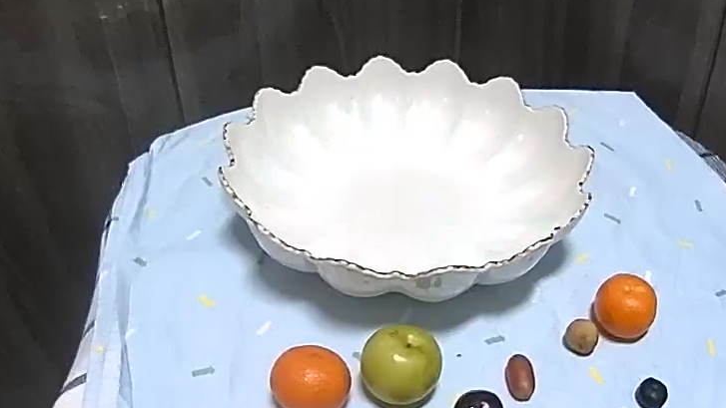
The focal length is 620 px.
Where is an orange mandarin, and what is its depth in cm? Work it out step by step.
Position in the image: (309, 382)
Edges: (270, 385), (351, 385)
Span in pixels = 351 - 270 = 81 px
True span ≈ 4.6 cm
Distance = focal length × true span / span in pixels = 620 × 4.6 / 81 = 35.2 cm
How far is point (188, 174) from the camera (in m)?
0.544
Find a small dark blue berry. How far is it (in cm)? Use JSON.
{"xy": [652, 394], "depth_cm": 33.7}
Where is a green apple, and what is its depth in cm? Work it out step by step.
Position in the image: (401, 363)
Edges: (359, 367), (442, 367)
Span in pixels = 442 - 359 = 83 px
True span ≈ 4.8 cm
Distance = focal length × true span / span in pixels = 620 × 4.8 / 83 = 35.9 cm
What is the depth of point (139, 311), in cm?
41.7
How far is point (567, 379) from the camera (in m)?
0.362
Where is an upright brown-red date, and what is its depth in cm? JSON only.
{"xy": [517, 375], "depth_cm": 35.6}
